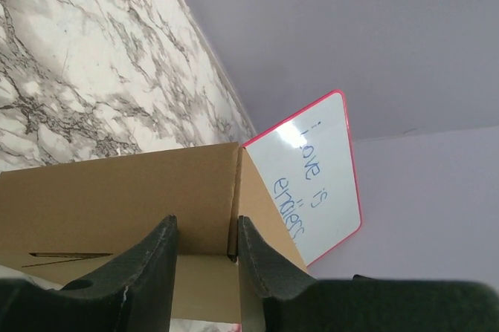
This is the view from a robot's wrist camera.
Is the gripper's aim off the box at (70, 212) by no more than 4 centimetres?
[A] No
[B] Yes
A

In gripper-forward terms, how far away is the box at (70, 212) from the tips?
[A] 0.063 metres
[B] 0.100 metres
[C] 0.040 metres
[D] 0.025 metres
D

